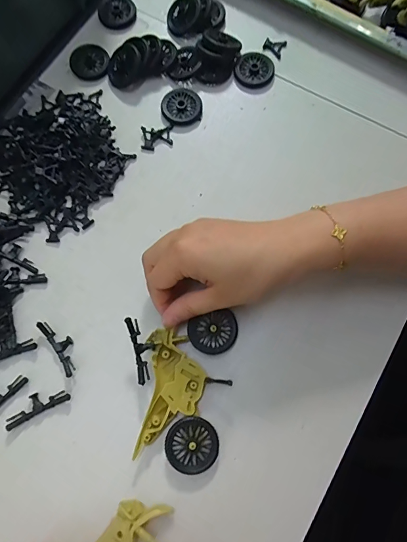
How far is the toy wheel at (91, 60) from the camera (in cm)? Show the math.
Opposite edges: (69, 62), (109, 62)
True span ≈ 3.9 cm
Span in pixels = 109 − 69 = 40 px
Focal length ≈ 380 px
Distance = focal length × true span / span in pixels = 380 × 3.9 / 40 = 37.0 cm
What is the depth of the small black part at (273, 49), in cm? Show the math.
Opposite edges: (266, 38), (285, 47)
True span ≈ 2.1 cm
Span in pixels = √((285 − 266)² + (47 − 38)²) = 21 px
Distance = focal length × true span / span in pixels = 380 × 2.1 / 21 = 38.0 cm
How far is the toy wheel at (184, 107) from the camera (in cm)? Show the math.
Opposite edges: (160, 107), (202, 107)
True span ≈ 3.9 cm
Span in pixels = 202 − 160 = 42 px
Distance = focal length × true span / span in pixels = 380 × 3.9 / 42 = 35.3 cm
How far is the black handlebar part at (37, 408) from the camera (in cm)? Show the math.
Opposite edges: (5, 427), (69, 394)
True span ≈ 5.4 cm
Span in pixels = √((69 − 5)² + (427 − 394)²) = 72 px
Distance = focal length × true span / span in pixels = 380 × 5.4 / 72 = 28.5 cm
